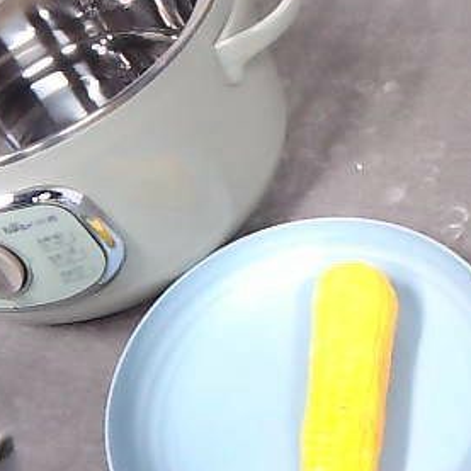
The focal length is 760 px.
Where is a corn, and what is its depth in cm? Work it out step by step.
Pixel: (349, 393)
Endpoints: (306, 393), (387, 402)
Apparent size = √((387 - 306)² + (402 - 393)²) = 81 px
Real size ≈ 3.7 cm
Depth = focal length · real size / apparent size = 760 · 3.7 / 81 = 34.7 cm
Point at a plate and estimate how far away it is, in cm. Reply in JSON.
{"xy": [211, 415], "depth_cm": 38.8}
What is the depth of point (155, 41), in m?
0.498
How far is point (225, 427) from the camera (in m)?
0.382
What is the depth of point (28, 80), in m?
0.505
